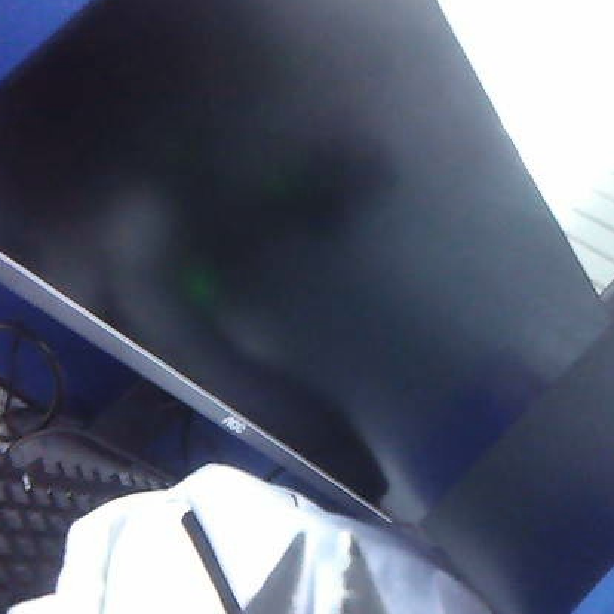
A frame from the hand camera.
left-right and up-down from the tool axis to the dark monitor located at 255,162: Left 97 mm; down 92 mm.
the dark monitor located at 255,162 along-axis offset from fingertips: 413 mm.
